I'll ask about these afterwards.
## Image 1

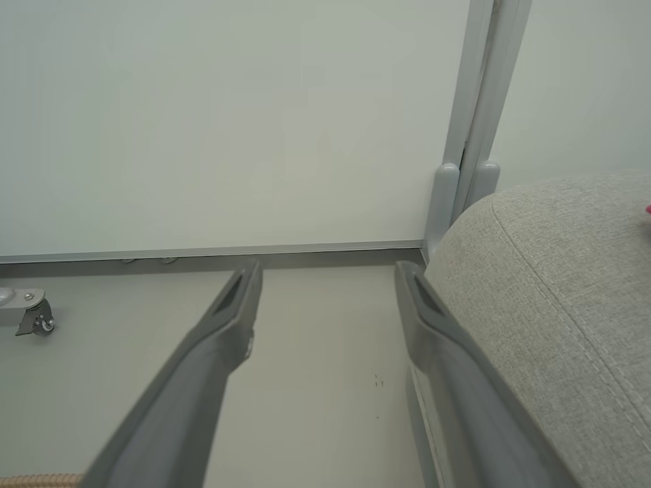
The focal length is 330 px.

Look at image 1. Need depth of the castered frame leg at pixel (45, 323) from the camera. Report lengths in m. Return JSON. {"value_m": 0.581}
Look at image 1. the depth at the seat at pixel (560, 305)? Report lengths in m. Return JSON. {"value_m": 0.201}
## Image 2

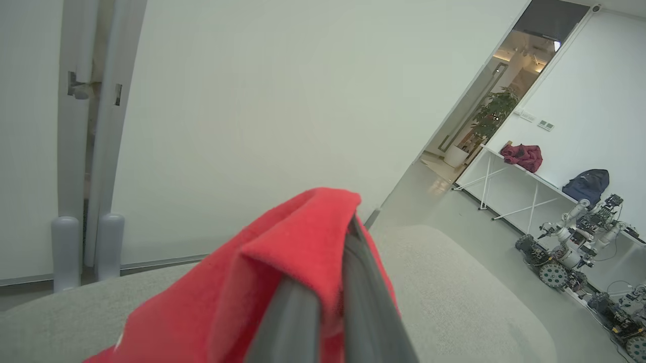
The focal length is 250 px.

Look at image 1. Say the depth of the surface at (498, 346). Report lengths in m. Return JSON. {"value_m": 0.222}
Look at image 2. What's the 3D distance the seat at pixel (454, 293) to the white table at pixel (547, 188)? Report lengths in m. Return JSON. {"value_m": 3.249}
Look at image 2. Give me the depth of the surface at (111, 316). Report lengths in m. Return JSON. {"value_m": 0.255}
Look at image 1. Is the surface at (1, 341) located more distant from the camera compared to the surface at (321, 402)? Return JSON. {"value": true}
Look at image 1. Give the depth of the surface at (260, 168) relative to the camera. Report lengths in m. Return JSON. {"value_m": 0.551}
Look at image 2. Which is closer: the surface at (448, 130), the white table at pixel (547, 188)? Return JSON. {"value": "white table at pixel (547, 188)"}
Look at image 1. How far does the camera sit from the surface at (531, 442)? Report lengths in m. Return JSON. {"value_m": 0.056}
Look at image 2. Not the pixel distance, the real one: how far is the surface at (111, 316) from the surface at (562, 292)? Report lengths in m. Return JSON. {"value_m": 3.399}
